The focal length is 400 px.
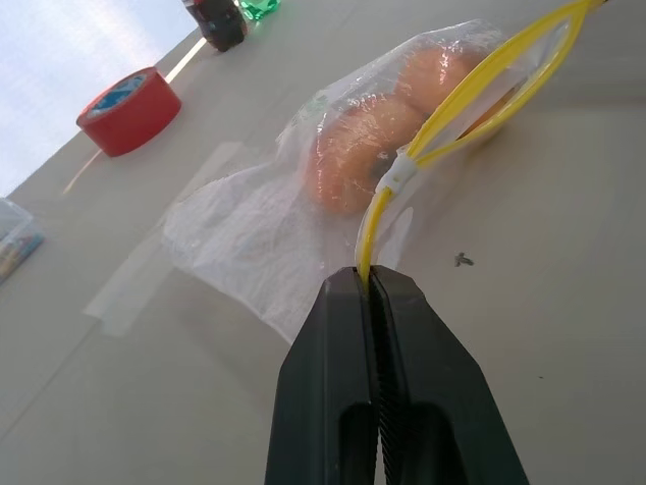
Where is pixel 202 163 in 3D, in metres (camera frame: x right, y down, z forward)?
(-0.102, -0.067, 0.340)

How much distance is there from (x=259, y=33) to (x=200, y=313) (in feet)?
1.458

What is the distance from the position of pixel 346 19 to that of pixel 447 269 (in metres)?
0.350

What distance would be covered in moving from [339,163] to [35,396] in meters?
0.222

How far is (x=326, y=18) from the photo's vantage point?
0.450m

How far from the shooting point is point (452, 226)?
181 mm

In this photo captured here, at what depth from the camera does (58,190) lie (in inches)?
18.41

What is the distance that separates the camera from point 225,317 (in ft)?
0.657

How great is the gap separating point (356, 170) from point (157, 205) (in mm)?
201

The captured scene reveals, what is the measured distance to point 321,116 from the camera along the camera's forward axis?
0.213 metres

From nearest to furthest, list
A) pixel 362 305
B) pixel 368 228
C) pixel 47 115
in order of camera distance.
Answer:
pixel 362 305 < pixel 368 228 < pixel 47 115

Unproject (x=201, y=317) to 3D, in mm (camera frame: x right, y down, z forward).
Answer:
(-64, 39, 210)

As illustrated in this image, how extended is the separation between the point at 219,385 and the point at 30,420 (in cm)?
13.1

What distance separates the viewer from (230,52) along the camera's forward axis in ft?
1.731

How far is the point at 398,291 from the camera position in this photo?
0.263 feet

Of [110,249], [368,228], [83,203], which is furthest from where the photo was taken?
[83,203]

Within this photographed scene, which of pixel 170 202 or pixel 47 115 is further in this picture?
pixel 47 115

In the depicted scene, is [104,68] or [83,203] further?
[104,68]

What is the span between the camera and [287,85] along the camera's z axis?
371 millimetres

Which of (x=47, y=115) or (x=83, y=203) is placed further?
(x=47, y=115)

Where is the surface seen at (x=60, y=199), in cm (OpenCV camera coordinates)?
(-29.2, -4.8, 44.4)

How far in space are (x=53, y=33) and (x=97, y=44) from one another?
0.240 feet

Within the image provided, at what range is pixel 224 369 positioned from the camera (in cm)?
18.0
